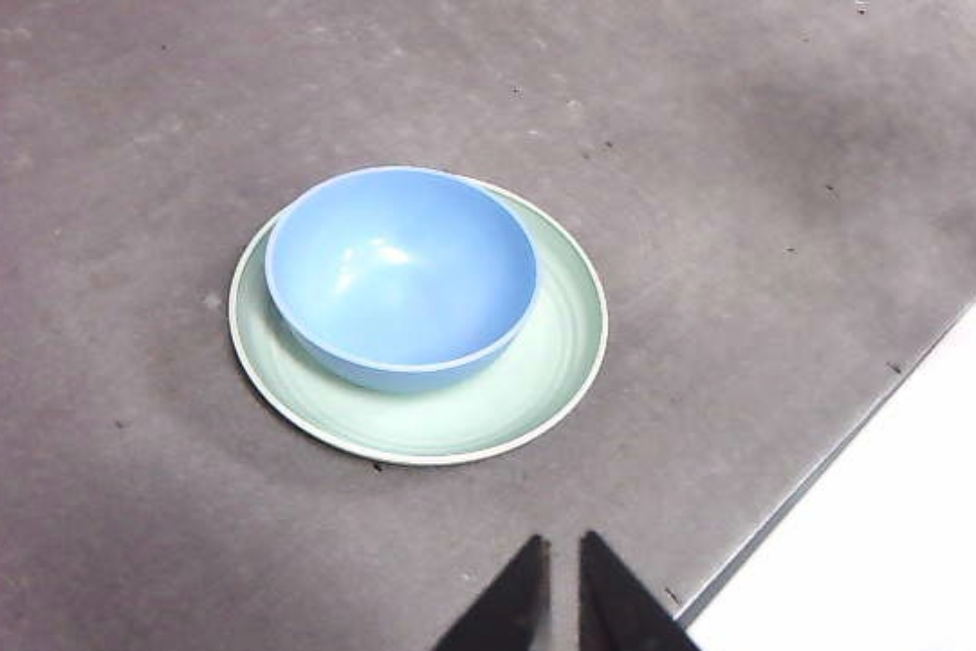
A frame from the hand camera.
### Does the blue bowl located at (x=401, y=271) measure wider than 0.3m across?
No

